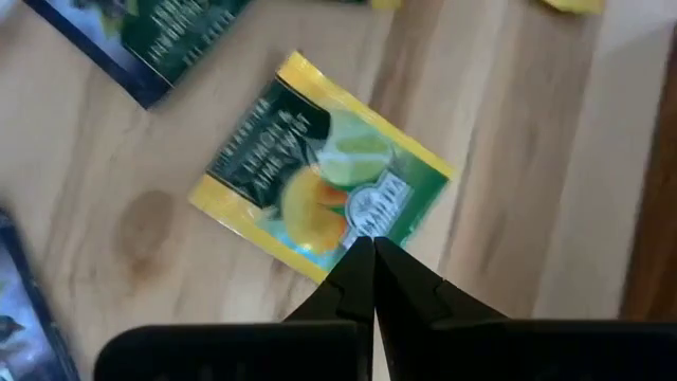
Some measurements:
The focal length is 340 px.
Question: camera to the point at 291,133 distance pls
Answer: 12.6cm

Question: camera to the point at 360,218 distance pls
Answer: 12.6cm

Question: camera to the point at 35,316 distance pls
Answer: 11.3cm

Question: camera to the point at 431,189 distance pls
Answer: 13.1cm

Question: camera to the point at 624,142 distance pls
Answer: 14.8cm

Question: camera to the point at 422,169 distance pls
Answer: 13.1cm

